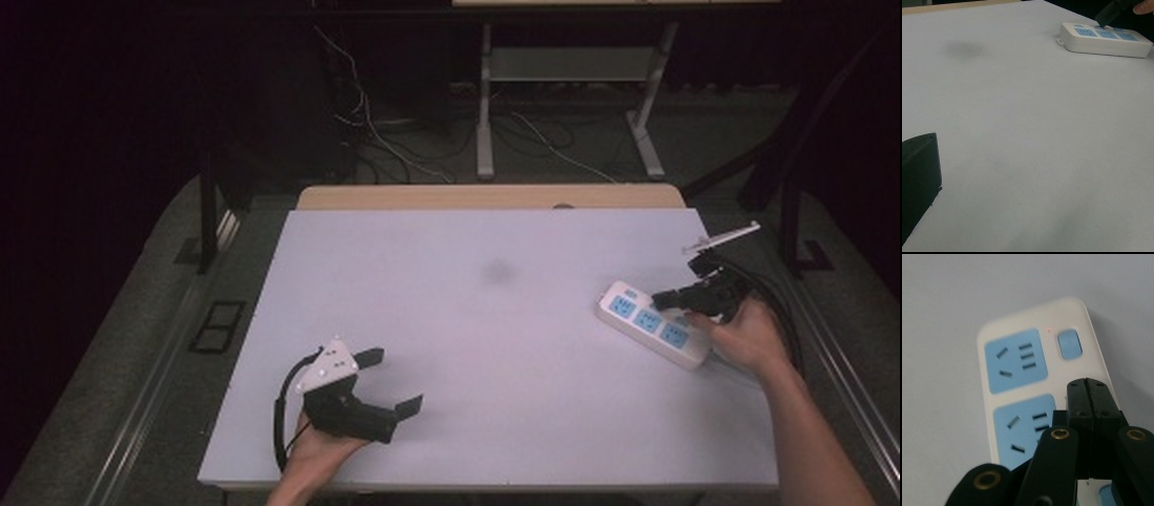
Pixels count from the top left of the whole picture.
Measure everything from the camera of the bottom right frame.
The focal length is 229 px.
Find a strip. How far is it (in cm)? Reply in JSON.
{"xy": [1038, 384], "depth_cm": 12.3}
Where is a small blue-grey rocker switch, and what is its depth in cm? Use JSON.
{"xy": [1070, 344], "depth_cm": 12.7}
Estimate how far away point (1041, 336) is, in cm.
13.2
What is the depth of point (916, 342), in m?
0.182
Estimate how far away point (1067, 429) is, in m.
0.070
